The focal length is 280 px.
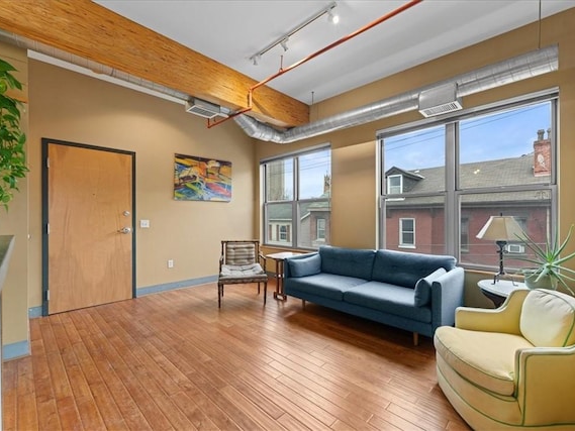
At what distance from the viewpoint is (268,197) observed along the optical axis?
5.90m

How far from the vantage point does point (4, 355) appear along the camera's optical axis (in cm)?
245

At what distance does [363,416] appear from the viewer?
1764 millimetres

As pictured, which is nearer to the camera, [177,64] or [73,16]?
[73,16]

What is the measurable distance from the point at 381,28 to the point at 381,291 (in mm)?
2741

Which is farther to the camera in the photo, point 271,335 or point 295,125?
point 295,125

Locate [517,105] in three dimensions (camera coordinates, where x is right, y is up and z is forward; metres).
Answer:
(2.44, 1.17, 2.94)

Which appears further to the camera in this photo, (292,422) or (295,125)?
(295,125)

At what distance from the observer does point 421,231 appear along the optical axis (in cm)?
366

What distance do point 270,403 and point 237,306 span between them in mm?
2033

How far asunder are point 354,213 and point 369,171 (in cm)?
67

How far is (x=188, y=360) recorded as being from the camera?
2448mm

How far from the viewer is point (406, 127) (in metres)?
3.76

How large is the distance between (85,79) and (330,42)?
330 cm

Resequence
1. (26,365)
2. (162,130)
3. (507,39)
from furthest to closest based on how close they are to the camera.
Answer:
(162,130) > (507,39) > (26,365)

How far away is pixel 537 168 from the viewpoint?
2.84 m

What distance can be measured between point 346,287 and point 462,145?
218cm

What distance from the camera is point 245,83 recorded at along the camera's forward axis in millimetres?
3818

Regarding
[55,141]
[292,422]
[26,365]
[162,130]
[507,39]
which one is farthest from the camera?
[162,130]

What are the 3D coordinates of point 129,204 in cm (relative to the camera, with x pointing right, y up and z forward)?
(-234, 16, 423)

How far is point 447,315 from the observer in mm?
2644

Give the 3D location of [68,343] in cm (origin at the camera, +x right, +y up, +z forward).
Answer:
(-213, -125, 278)

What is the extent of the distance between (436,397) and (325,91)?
404 cm
